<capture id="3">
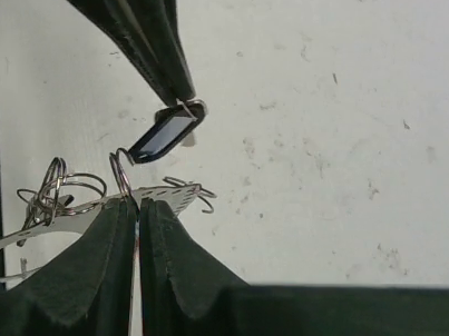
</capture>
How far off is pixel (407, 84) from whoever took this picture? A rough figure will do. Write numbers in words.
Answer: Twenty-three inches
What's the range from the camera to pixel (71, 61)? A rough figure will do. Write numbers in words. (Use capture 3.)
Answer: Sixteen inches
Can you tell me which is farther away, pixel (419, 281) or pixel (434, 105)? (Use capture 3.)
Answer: Pixel (434, 105)
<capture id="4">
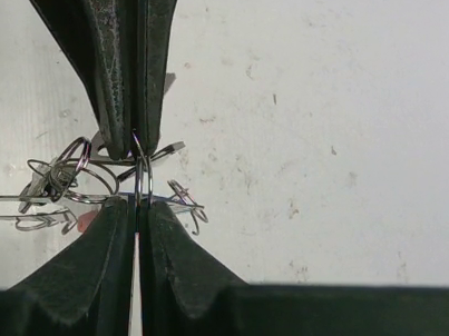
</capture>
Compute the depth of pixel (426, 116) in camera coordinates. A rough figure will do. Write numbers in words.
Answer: Twenty-seven inches
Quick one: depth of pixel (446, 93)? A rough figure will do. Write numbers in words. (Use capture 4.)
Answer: Twenty-eight inches
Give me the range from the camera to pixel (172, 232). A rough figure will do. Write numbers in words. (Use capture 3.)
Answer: Four inches
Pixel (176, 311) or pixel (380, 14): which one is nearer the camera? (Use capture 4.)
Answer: Pixel (176, 311)
